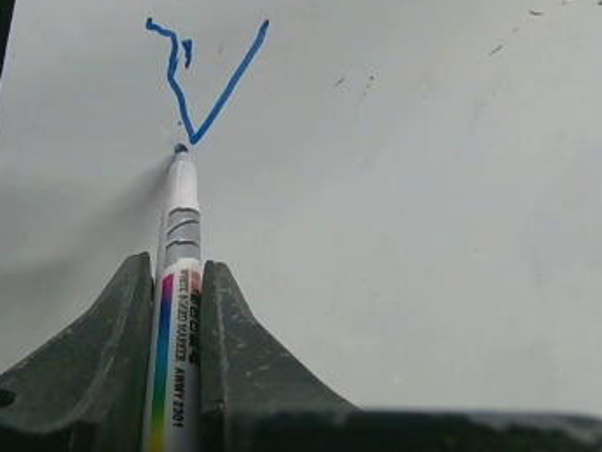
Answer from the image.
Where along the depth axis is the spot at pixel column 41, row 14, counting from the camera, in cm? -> 17.3 cm.
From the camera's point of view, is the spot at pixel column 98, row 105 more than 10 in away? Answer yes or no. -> no
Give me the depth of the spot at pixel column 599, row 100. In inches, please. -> The spot at pixel column 599, row 100 sits about 10.2 in away.
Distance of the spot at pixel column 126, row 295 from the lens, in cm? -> 11.5 cm, roughly.
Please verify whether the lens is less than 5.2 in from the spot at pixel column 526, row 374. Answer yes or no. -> no
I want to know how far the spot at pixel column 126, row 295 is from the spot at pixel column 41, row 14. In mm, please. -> ~98 mm
